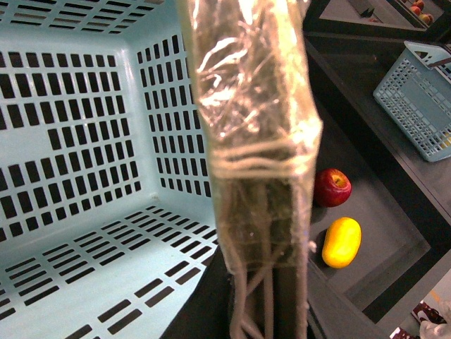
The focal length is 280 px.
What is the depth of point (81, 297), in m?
0.228
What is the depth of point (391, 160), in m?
0.704
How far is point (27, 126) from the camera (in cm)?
26.6
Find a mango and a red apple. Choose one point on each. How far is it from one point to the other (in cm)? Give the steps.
Mango: pixel (341, 242), depth ≈ 52.5 cm
Red apple: pixel (332, 187), depth ≈ 57.1 cm
Difference across the image ≈ 10.1 cm
Depth difference = 57.1 - 52.5 = 4.6 cm
Straight-line distance = √(difference across the image² + depth difference²) = √(10.1² + 4.6²) = 11.1 cm
